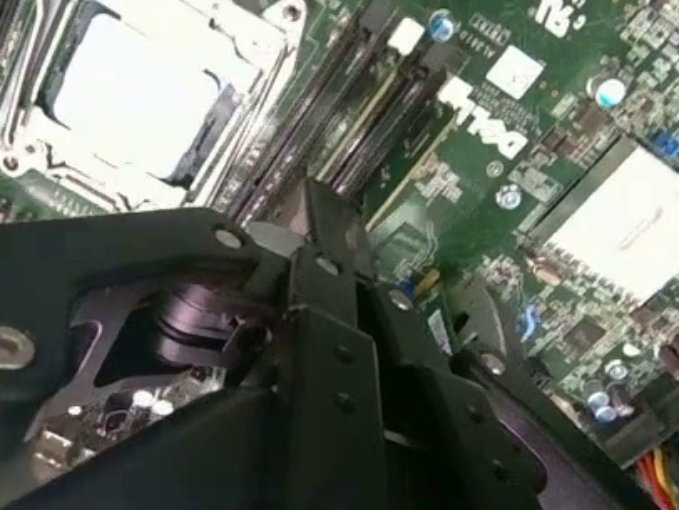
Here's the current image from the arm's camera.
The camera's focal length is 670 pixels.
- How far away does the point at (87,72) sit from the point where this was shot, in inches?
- approximately 7.8 inches
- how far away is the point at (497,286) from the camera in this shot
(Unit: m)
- approximately 0.246 metres
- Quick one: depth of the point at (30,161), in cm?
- approximately 21.6 centimetres
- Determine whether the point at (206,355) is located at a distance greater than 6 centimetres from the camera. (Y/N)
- Y
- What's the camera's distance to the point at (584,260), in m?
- approximately 0.230 metres
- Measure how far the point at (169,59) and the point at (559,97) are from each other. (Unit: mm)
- approximately 120 millimetres
